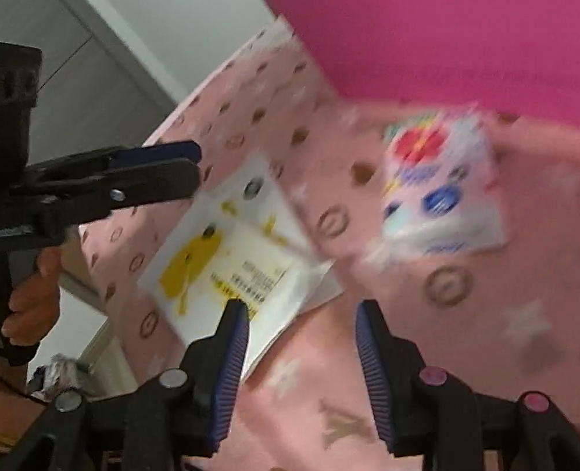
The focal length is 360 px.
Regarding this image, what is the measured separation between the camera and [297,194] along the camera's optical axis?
0.764 feet

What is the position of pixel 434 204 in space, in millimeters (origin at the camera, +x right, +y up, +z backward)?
(60, 13, -140)

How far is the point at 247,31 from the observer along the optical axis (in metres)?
0.736

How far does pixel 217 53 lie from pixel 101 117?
63.9cm

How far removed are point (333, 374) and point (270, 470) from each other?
0.175 ft

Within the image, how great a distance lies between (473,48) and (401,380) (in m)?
0.164

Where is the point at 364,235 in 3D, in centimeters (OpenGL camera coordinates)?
(3.9, 0.0, -18.6)

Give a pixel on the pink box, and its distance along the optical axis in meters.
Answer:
(536, 48), 0.121 meters

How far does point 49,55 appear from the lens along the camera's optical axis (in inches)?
40.08

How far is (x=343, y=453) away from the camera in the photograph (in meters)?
0.125

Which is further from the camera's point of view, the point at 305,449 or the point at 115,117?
the point at 115,117

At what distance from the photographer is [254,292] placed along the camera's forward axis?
0.568 feet

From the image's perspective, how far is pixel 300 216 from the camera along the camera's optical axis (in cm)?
22.0

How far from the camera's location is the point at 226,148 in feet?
1.065

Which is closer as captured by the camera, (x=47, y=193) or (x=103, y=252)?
(x=47, y=193)

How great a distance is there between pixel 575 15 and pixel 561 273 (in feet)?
0.361

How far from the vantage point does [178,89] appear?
4.492ft

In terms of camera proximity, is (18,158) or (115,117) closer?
(18,158)
